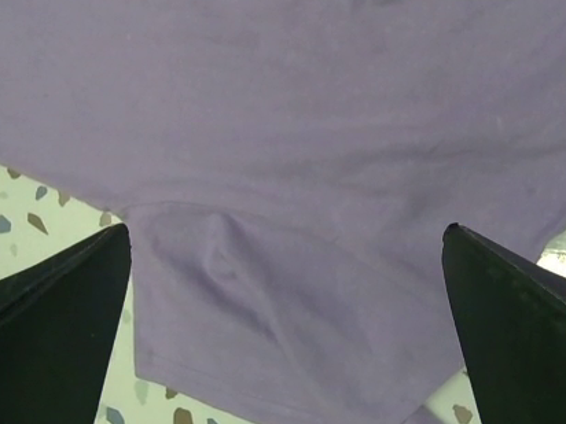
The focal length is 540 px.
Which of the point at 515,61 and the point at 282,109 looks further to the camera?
the point at 282,109

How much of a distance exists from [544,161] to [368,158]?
0.082 meters

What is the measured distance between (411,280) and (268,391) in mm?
106

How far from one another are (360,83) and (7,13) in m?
0.225

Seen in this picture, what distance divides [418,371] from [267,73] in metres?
0.173

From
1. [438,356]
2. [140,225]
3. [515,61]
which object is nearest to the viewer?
[515,61]

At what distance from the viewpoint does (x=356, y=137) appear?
0.271m

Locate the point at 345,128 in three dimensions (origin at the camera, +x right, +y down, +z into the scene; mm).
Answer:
(32, -43, 272)

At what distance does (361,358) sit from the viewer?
291 millimetres

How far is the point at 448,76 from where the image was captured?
252 millimetres

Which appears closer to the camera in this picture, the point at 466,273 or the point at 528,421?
the point at 528,421

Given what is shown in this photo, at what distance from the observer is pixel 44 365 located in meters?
0.101

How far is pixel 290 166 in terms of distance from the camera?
28.5 cm

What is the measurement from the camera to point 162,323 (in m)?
0.328

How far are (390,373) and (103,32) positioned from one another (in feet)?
0.813

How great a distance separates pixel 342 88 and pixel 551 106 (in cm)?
9.7

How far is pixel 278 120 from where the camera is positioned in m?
0.282

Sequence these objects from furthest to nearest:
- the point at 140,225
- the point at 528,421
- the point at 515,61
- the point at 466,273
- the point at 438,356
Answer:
the point at 140,225, the point at 438,356, the point at 515,61, the point at 466,273, the point at 528,421

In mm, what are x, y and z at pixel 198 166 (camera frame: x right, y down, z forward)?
(-47, -26, 302)

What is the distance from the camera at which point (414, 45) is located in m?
0.254

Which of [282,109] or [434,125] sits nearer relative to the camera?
[434,125]

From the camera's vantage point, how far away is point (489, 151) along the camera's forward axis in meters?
0.252

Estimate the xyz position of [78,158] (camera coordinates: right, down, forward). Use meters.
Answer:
(-0.123, -0.033, 0.327)
